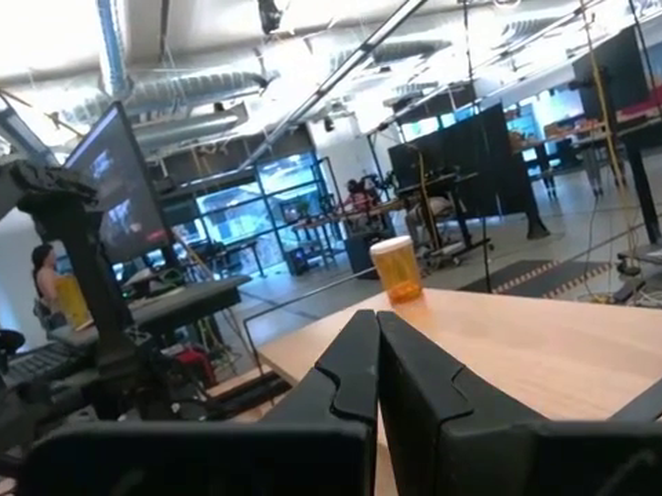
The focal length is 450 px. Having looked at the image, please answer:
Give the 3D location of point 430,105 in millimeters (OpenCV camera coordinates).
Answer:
(1097, -1563, 4877)

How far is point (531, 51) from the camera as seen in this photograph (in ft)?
15.023

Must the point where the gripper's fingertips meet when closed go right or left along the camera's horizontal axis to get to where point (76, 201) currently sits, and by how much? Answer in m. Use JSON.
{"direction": "left", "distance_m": 0.360}

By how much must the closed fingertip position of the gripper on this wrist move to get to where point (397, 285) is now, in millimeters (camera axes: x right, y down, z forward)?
(60, 22, 371)

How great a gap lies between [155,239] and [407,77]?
438.1 centimetres

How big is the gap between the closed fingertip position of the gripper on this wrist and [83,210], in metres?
0.619

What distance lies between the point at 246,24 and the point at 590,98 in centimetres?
275.9

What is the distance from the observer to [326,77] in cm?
459.4

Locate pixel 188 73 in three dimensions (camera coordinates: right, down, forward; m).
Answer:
(-1.281, -1.567, 4.021)

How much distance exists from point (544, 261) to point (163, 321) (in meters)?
3.118

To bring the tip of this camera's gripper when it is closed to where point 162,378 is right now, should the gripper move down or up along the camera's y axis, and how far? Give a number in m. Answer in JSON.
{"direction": "down", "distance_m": 0.175}

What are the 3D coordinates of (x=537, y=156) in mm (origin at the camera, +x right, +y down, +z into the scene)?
(2064, -917, 4425)

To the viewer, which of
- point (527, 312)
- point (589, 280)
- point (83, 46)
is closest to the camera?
point (527, 312)

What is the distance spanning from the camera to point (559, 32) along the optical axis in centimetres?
449.3

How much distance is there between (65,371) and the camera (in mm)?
1071

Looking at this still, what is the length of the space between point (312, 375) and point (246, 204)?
4.896 meters

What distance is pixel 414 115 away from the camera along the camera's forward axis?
489.8 cm

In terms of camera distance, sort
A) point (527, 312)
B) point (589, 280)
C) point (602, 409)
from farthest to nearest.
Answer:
1. point (589, 280)
2. point (527, 312)
3. point (602, 409)

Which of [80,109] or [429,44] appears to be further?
[429,44]

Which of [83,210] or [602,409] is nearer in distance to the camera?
[602,409]

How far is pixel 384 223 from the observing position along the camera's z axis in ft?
15.789

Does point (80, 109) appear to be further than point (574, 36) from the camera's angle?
No

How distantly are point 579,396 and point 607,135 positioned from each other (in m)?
2.761

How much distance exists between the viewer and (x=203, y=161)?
4.881 metres

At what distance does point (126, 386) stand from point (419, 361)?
66.9 cm

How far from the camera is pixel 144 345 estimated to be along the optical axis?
0.643 meters

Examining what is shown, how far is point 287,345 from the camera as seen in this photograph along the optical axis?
466mm
